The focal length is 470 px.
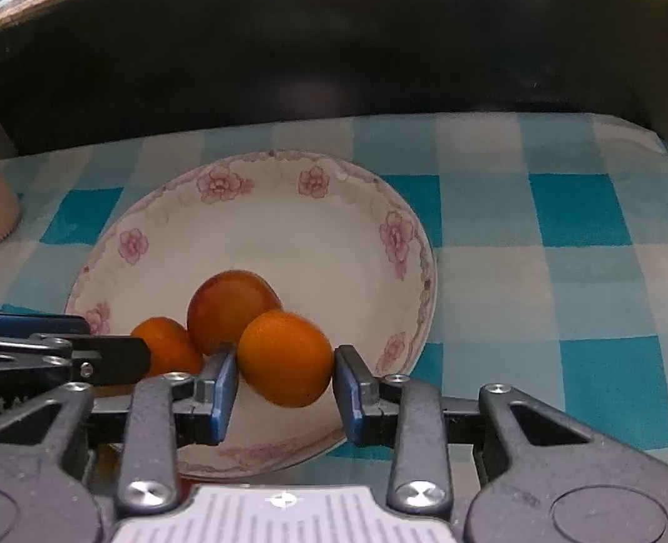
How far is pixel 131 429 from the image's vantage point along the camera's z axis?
73mm

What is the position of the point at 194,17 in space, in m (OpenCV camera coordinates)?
(-0.086, -0.161, 0.255)

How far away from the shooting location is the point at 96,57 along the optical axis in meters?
0.283

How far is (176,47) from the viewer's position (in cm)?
27.6

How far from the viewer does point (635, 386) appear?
0.180 meters

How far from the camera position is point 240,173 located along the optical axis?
0.879ft

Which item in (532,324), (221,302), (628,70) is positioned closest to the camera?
(221,302)

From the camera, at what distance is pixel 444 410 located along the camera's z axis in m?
0.095

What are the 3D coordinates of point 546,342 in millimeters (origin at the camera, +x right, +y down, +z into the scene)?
(101, 34, 204)

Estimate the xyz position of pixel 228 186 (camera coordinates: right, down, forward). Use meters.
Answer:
(-0.062, -0.050, 0.269)

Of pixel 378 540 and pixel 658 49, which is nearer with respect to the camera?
pixel 378 540

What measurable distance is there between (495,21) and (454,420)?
24.4cm

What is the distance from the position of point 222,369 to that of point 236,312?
2.93 inches

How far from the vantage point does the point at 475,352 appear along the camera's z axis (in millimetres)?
208

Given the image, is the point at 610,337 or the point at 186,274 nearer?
the point at 610,337

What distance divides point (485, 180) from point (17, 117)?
15.52 inches

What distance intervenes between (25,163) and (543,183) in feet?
1.448

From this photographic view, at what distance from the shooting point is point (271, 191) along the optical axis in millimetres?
268

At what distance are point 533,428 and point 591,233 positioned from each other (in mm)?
194

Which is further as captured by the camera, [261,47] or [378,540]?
[261,47]

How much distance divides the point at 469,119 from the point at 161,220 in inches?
8.26

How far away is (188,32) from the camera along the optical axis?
0.266m

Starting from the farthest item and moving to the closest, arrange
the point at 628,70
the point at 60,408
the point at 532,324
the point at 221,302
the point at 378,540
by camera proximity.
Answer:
1. the point at 628,70
2. the point at 532,324
3. the point at 221,302
4. the point at 60,408
5. the point at 378,540
